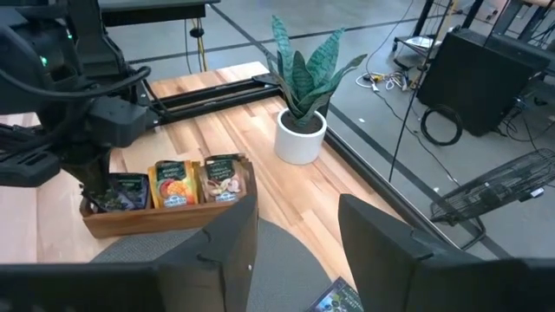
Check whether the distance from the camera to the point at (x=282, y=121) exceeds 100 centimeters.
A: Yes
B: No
B
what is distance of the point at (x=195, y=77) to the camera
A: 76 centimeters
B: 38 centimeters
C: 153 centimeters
A
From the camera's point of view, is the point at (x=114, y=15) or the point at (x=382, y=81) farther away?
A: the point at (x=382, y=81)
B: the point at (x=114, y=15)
A
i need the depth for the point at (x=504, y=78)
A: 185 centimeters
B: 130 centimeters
A
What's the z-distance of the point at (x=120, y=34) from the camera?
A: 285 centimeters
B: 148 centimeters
A
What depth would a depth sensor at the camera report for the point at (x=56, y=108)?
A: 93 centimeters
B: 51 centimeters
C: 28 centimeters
C
